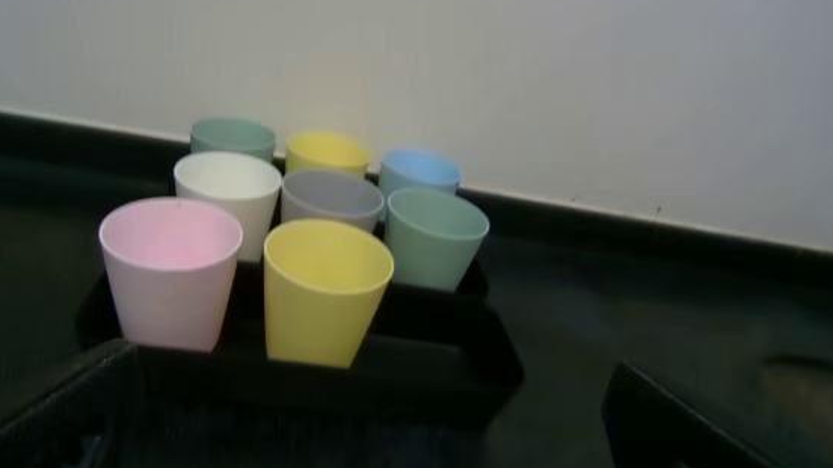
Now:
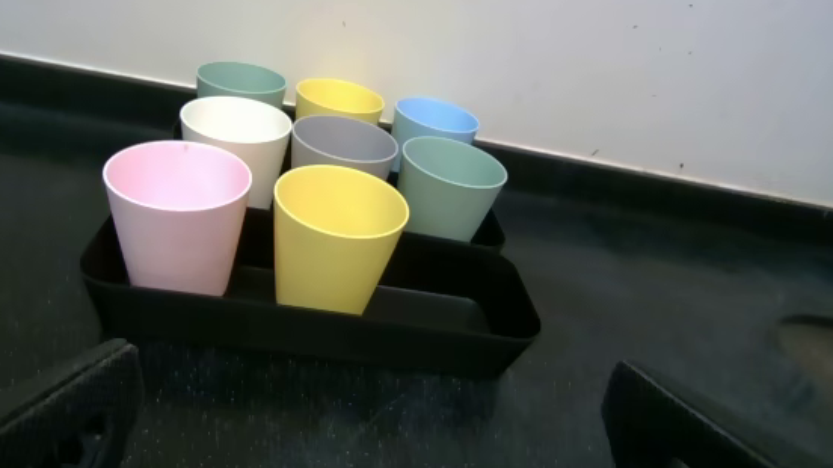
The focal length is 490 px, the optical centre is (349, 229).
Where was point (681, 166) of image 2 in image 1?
[659, 210]
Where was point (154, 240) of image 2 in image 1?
[148, 298]
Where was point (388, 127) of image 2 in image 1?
[375, 178]
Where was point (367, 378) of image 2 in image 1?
[356, 430]
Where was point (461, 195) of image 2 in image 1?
[445, 246]
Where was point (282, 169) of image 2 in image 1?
[272, 224]
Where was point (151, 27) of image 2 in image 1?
[147, 86]
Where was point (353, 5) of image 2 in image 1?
[340, 64]
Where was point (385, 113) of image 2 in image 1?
[372, 164]
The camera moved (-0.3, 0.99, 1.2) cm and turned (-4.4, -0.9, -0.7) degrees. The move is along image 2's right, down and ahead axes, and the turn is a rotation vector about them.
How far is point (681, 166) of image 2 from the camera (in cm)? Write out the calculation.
In image 1: (659, 210)
Lens distortion: small
Without the rotation = (659, 210) rotated by (4.4, 0.9, 0.7) degrees = (672, 176)
Parallax in y = 176 - 166 = 10 px
Pixels from centre = 176 - 229 = -53 px
Depth = (focal length * move down - pixels from centre * move ahead) / parallax = (490 * 0.99 - (-53) * 1.2) / 10 = (485.1 - (-63.6)) / 10 = 548.7 / 10 = 54.9 cm
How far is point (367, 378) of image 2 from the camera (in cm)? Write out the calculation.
In image 1: (356, 430)
Lens distortion: small
Without the rotation = (356, 430) rotated by (4.4, 0.9, 0.7) degrees = (361, 387)
Parallax in y = 387 - 378 = 9 px, too small to triangulate
Depth ~ 28.6 cm
